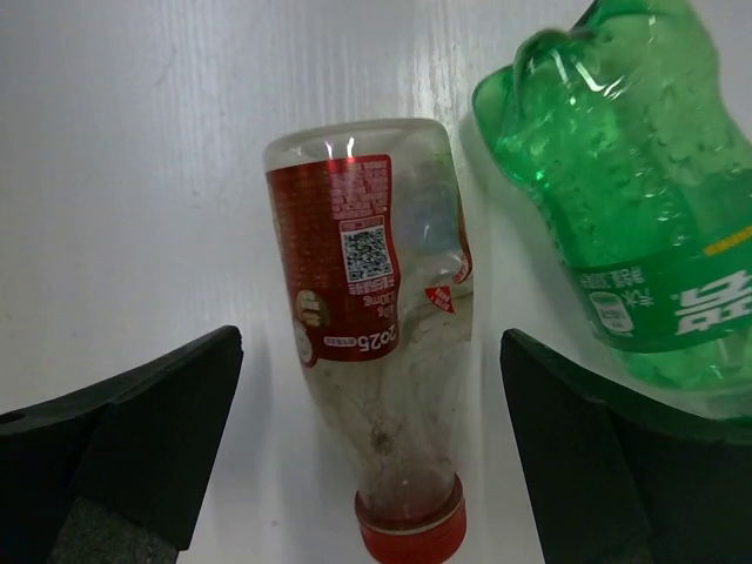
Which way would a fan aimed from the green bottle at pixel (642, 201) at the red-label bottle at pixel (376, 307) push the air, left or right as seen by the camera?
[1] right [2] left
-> 2
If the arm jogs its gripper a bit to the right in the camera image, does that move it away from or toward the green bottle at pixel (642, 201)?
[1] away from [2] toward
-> 2
